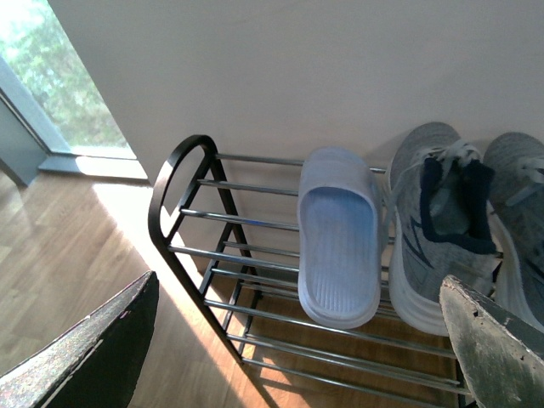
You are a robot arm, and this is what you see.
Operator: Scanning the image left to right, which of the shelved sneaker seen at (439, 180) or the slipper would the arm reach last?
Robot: the shelved sneaker
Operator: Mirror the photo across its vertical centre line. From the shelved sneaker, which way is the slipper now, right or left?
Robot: right
